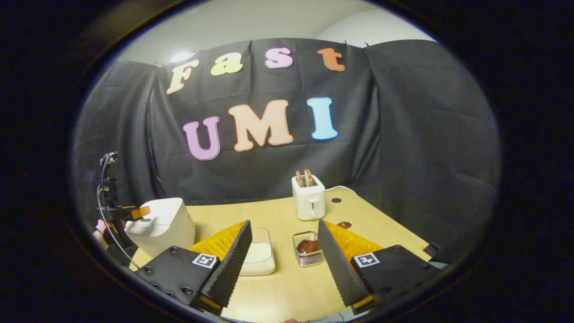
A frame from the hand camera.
Query: Along the viewing direction, how far away is the white toaster near (308, 198)? A rough figure will do. Tell me briefly.
Result: 0.55 metres or so.
Query: the surface at (402, 108) further than 0.35 metres from cam
Result: yes
Query: Compared with the surface at (359, 172), is the surface at (257, 243) closer to the camera?
Result: yes
Query: Of the surface at (372, 185) and the surface at (179, 189), which lies nearer to the camera? Answer in a sentence.
Result: It looks like the surface at (179, 189) is nearer.
Query: How far from the camera would you say the surface at (253, 141) is? A rough figure will do. Tell me briefly.
Result: Estimated at 0.84 metres.
Query: What's the distance from my viewpoint to the surface at (339, 217)? A rough figure will do. Answer in a sentence.
Result: The surface at (339, 217) sits about 0.57 metres away.
Query: distance between the surface at (253, 141) and the surface at (359, 172)? A rough figure will do. Answer in a sentence.
Result: My estimate is 0.76 metres.
